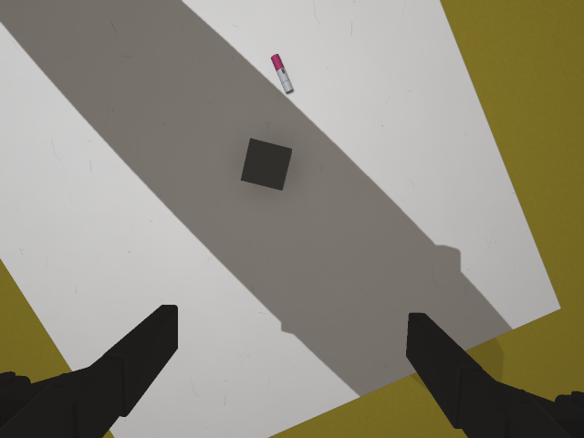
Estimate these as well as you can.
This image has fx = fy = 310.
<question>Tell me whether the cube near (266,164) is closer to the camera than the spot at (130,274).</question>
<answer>yes</answer>
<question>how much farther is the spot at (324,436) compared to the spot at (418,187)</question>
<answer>about 1041 mm</answer>
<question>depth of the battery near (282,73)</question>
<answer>about 362 mm</answer>
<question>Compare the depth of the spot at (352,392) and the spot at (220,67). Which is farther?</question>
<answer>the spot at (352,392)</answer>
